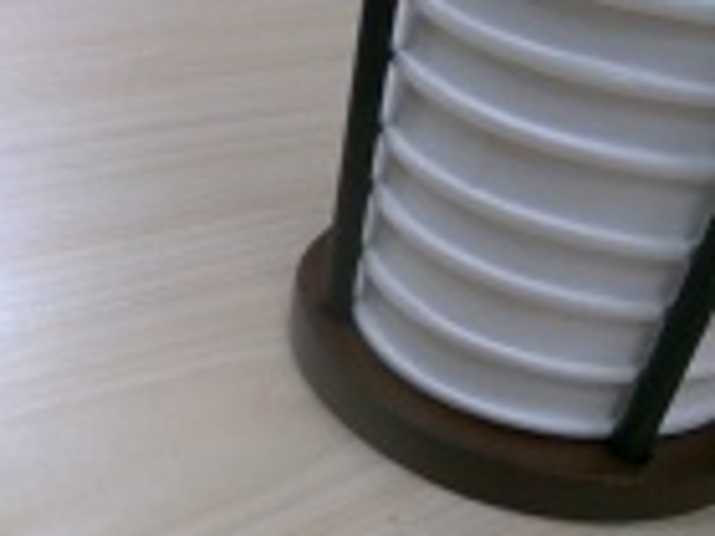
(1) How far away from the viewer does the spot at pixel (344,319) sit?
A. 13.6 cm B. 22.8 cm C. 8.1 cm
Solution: B.
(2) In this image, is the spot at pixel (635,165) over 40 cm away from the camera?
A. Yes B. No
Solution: B.
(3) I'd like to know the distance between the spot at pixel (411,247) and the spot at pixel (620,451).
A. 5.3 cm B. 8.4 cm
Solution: A.
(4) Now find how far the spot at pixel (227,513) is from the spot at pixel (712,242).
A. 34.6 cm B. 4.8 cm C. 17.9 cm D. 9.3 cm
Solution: D.
